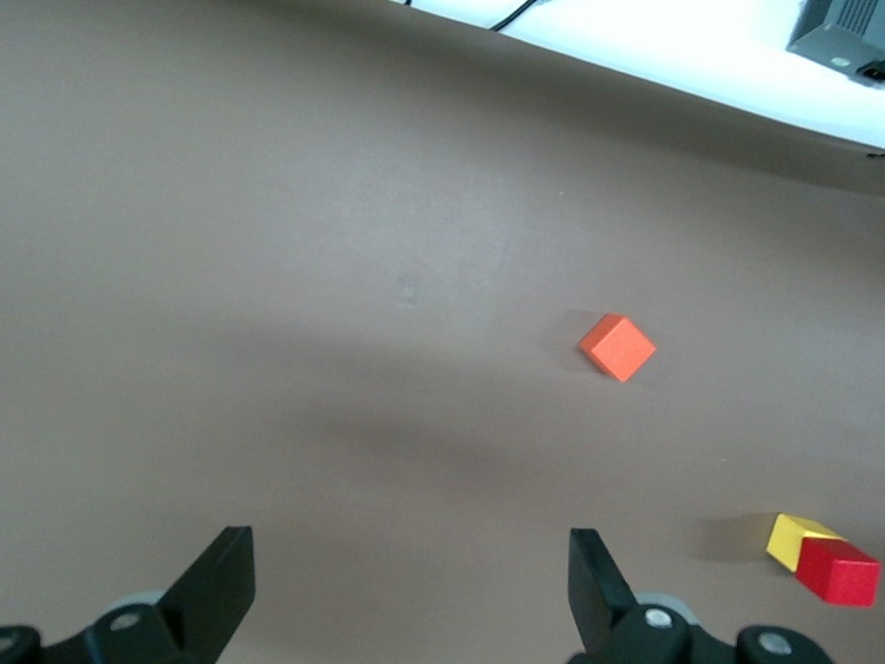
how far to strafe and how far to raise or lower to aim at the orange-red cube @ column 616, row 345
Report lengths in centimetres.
right 18.2 cm; up 2.1 cm
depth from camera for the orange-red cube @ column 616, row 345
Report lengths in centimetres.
approximately 54.6 cm
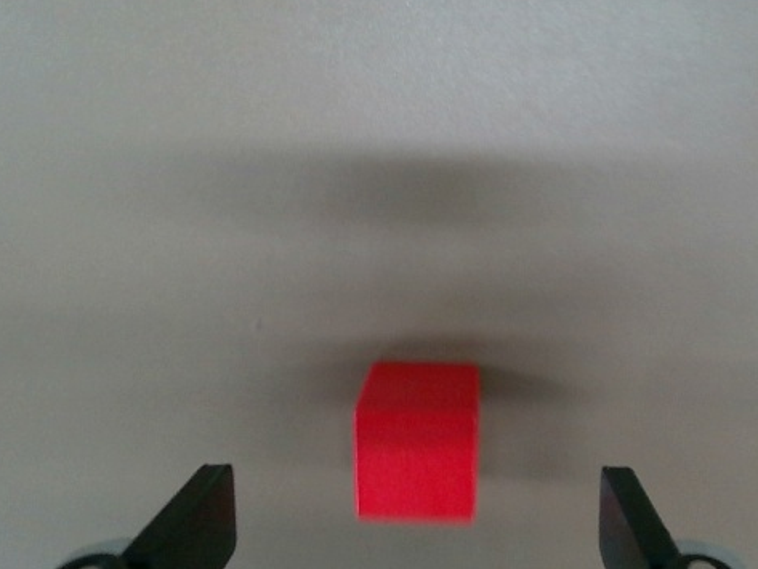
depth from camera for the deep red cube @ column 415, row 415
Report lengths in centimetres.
approximately 24.4 cm
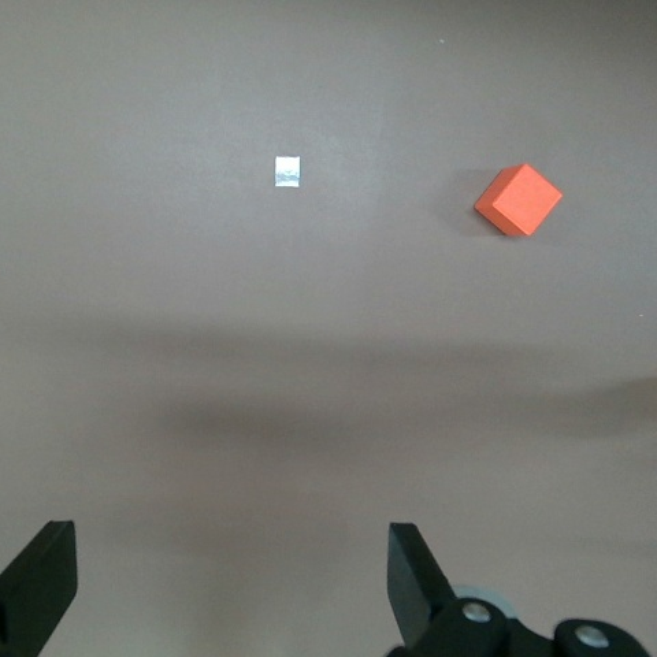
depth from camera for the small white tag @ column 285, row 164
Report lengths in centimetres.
approximately 54.0 cm
